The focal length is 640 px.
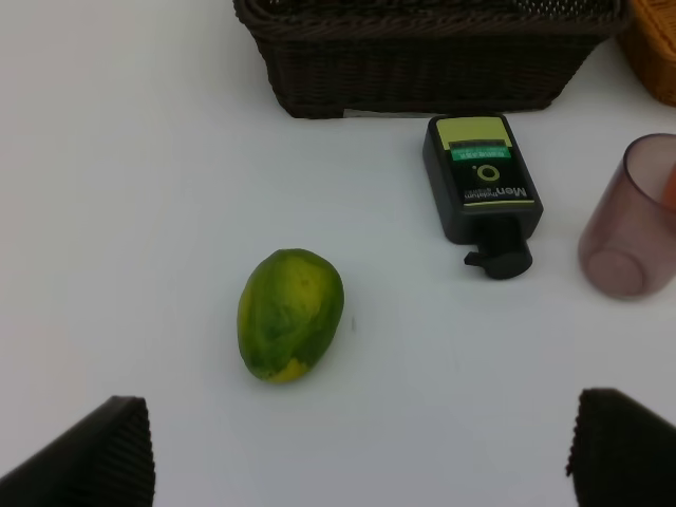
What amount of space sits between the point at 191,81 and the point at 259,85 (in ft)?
0.19

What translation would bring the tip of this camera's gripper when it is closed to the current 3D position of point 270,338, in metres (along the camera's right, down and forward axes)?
(-0.044, 0.014, 0.230)

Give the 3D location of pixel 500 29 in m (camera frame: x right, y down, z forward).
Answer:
(0.111, -0.162, 0.459)

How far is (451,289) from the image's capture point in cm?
44.1

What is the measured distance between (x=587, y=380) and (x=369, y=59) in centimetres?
27.2

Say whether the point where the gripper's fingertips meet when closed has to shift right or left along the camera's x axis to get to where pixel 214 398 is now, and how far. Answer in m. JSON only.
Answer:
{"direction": "left", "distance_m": 0.080}

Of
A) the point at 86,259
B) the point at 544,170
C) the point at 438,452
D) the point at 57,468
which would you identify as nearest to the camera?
the point at 57,468

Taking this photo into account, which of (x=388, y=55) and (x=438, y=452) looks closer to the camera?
(x=438, y=452)

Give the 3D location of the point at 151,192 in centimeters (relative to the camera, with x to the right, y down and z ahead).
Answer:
(-14.2, -4.8, 47.4)

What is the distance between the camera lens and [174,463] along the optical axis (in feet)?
1.18

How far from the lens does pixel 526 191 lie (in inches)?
17.77

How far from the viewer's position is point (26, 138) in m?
0.50

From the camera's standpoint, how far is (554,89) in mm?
532

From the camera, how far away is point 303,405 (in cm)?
38.4

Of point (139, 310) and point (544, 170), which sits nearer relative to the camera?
point (139, 310)

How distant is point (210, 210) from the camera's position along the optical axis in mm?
468

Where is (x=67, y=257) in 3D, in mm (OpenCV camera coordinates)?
(-186, 0, 434)

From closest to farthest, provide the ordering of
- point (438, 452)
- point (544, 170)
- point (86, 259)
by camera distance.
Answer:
point (438, 452)
point (86, 259)
point (544, 170)

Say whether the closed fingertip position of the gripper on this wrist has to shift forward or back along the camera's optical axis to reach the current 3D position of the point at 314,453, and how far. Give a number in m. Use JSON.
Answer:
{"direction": "forward", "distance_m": 0.244}

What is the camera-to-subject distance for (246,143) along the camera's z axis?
1.679ft

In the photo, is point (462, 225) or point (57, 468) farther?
point (462, 225)

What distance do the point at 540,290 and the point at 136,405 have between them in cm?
37.3

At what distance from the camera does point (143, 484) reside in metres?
0.12

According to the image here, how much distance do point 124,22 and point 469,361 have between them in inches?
17.11

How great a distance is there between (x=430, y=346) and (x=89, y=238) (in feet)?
0.80

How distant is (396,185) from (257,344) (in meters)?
0.20

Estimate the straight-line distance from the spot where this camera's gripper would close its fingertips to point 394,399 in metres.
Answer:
0.27
